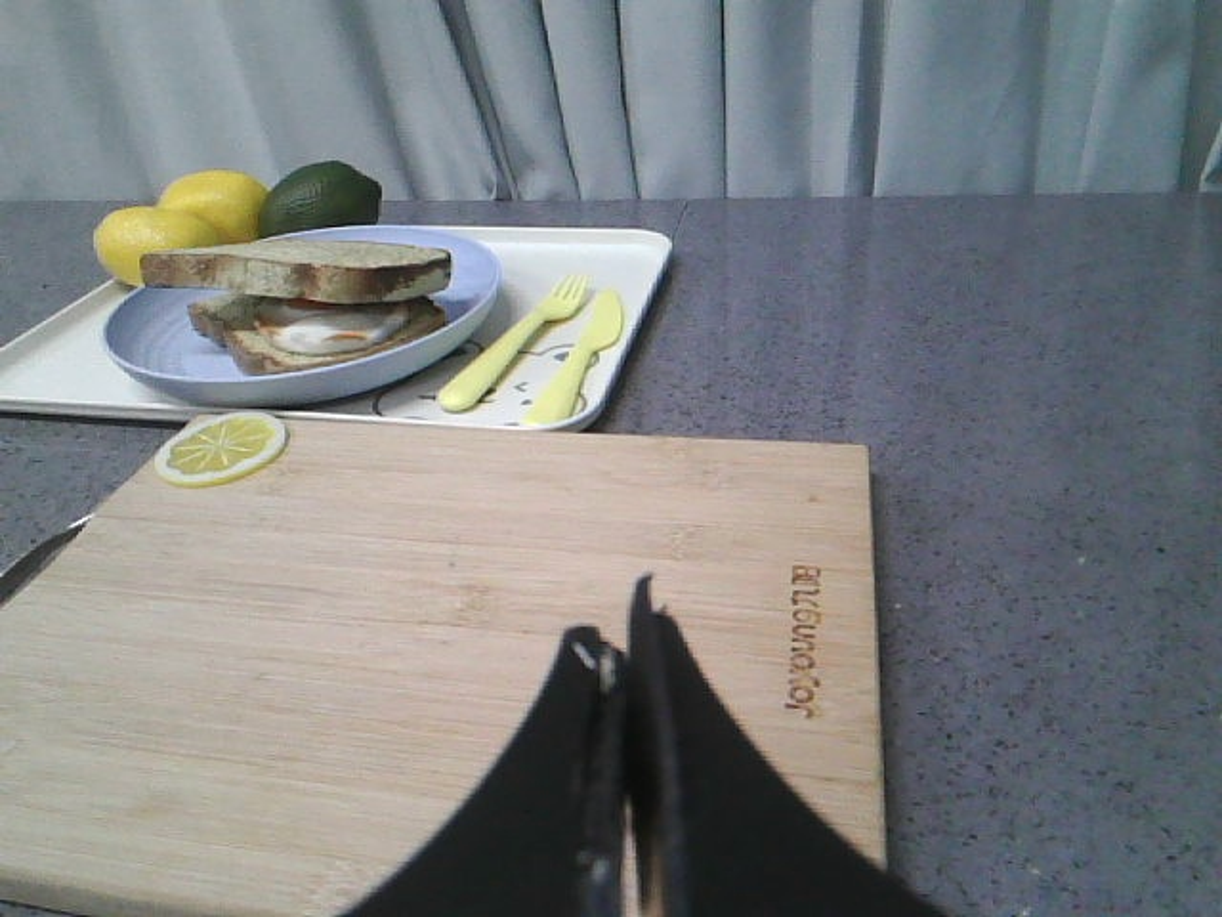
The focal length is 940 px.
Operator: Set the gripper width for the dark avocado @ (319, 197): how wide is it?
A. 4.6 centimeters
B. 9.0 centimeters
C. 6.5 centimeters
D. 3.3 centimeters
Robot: A
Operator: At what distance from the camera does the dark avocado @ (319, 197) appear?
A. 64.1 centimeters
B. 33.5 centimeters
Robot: A
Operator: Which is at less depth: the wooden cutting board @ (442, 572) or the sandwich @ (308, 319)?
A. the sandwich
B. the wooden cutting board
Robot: B
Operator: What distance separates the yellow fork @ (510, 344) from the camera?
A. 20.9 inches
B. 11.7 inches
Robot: A
